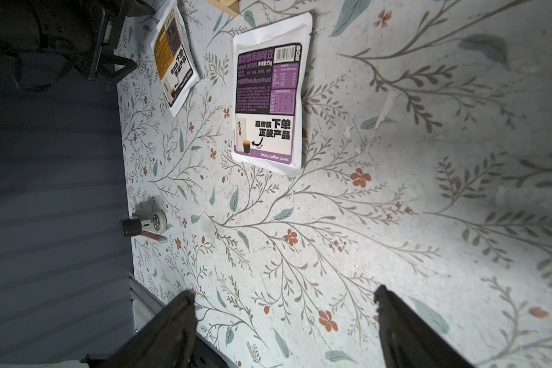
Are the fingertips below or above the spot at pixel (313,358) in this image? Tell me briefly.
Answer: In the image, the fingertips are above the spot at pixel (313,358).
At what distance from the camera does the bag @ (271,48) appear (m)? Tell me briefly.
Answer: 0.20 m, roughly.
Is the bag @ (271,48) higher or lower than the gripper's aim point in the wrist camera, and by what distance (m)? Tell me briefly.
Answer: Should be 0.10 m up.
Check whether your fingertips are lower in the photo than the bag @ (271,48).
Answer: Yes.
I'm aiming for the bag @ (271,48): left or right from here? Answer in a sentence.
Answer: Pretty sure it's left.
